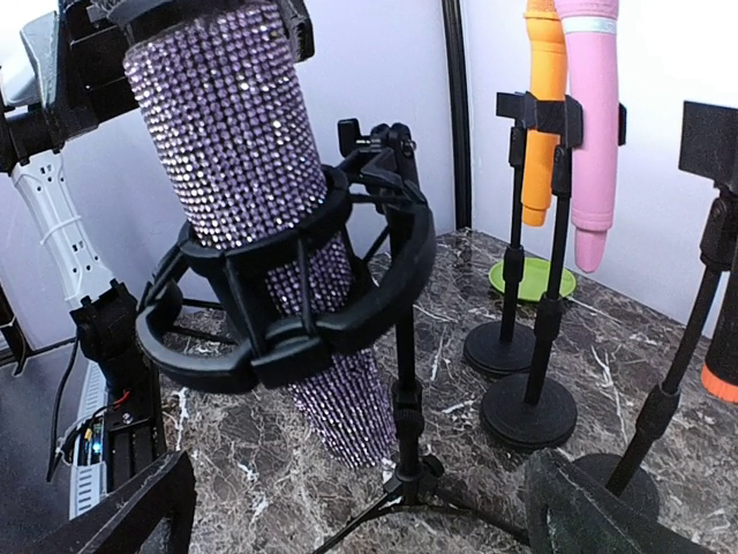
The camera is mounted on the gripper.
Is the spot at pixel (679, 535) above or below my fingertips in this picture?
Below.
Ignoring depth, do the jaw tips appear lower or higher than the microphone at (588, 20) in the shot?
Lower.
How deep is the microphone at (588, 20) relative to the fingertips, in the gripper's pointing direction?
160 mm.
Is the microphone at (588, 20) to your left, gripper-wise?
Nope.
